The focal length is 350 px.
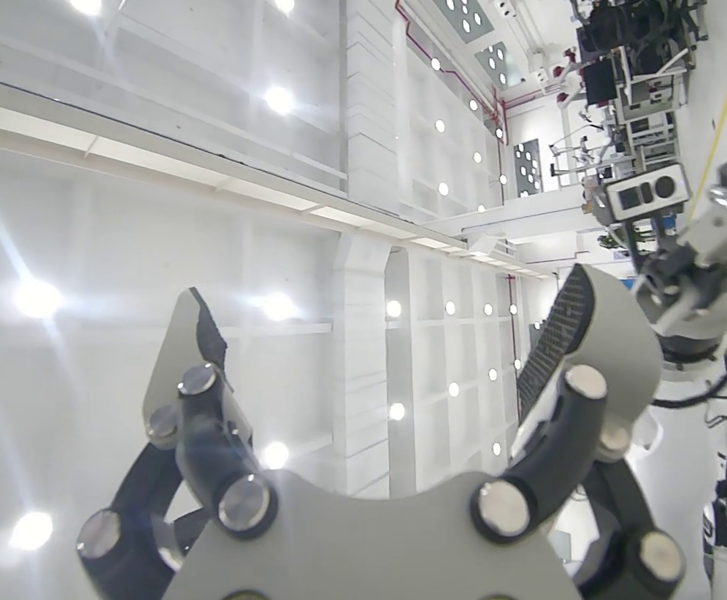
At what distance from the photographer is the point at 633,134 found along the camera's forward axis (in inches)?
155.81

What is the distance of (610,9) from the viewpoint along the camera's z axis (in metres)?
2.795

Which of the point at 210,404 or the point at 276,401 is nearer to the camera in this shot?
the point at 210,404

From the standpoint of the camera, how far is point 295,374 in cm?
360.2

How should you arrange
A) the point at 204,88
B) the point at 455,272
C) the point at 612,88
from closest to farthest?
the point at 204,88
the point at 612,88
the point at 455,272

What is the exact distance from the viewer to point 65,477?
94.00 inches

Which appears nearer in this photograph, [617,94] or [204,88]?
[204,88]

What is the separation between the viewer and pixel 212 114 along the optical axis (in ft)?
10.126

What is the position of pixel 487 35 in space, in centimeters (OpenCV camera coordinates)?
(209.9, -441.7, 530.6)

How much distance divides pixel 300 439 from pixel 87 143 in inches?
124.12

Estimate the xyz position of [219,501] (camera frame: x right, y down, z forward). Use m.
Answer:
(-0.026, 0.037, 0.064)

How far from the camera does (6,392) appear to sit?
7.172 ft

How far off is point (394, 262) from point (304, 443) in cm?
244.6

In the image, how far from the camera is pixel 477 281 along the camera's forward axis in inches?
235.06

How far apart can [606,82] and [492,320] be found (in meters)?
3.883

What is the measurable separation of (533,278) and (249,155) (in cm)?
540.7

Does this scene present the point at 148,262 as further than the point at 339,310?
No

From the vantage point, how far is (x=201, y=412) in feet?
0.266

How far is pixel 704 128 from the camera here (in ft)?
9.996

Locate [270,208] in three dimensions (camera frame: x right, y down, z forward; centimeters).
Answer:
(-89.4, -89.2, 326.9)

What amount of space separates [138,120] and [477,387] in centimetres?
567.5

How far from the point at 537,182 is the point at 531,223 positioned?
7.001ft

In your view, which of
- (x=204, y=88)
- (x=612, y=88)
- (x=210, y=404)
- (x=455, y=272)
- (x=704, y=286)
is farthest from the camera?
(x=455, y=272)
